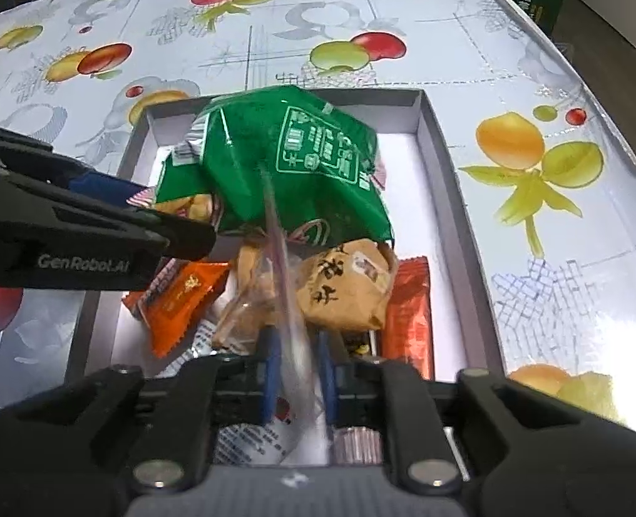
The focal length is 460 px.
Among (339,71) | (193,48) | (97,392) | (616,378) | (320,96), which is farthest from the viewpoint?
(193,48)

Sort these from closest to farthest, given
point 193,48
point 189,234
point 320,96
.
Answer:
point 189,234 < point 320,96 < point 193,48

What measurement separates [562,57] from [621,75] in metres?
1.923

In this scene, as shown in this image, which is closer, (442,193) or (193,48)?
(442,193)

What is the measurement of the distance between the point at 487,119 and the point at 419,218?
12.1 cm

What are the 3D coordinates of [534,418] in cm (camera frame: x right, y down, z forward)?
(4.0, 3.0, 7.5)

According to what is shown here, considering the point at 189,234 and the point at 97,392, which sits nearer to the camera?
the point at 97,392

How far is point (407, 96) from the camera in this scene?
0.298 m

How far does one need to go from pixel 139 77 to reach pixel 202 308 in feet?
0.924

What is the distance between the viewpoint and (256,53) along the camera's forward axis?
40.1 cm

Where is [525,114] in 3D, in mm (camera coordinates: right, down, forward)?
(165, -110, 328)

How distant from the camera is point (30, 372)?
9.03 inches

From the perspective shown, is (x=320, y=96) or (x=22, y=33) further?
(x=22, y=33)

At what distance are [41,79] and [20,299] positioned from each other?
0.287 m

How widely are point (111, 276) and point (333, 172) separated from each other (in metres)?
0.121

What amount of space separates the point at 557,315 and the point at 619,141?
0.141 metres

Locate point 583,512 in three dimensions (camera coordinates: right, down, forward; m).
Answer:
(0.034, 0.033, 0.046)

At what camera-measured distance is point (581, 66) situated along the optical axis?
1.704 metres

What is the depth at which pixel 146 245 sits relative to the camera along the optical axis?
139mm

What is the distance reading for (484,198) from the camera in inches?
11.37

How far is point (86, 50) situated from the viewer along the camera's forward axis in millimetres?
435

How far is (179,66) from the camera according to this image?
398 mm

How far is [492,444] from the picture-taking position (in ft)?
0.223
